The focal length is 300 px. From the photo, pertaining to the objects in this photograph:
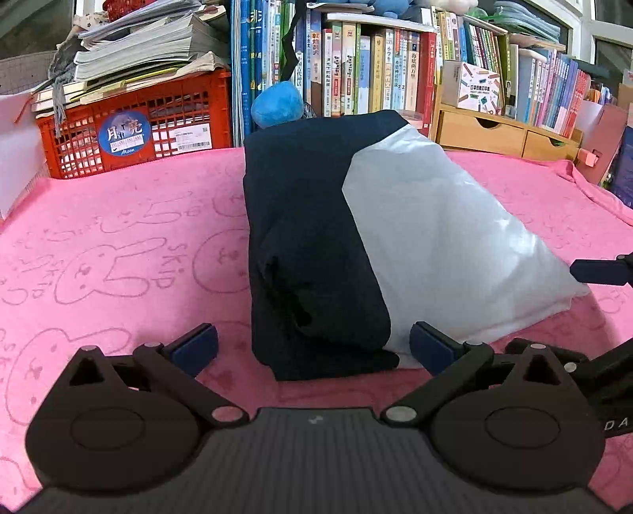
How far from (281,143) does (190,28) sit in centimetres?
24.2

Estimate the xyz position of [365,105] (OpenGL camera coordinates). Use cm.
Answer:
(9.0, 27.8, -48.5)

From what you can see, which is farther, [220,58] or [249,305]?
[220,58]

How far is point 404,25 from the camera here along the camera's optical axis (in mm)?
376

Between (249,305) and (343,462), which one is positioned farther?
(249,305)

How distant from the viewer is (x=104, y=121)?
35.3 centimetres

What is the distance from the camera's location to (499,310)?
148mm

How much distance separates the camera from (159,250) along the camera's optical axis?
0.216 m

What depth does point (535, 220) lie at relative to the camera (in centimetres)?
28.6

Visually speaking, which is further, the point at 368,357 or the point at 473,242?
the point at 473,242

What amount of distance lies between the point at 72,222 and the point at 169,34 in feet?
0.863

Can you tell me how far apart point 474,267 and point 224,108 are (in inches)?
15.73

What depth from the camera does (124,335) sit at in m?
0.147

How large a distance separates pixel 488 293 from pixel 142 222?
29.2 centimetres

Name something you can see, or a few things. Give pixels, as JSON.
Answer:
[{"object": "folded shirt", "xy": [356, 245]}]

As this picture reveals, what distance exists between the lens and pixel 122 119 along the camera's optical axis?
1.186 feet

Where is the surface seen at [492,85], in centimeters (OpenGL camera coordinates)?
(35.0, 34.1, -43.6)

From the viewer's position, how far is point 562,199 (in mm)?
362
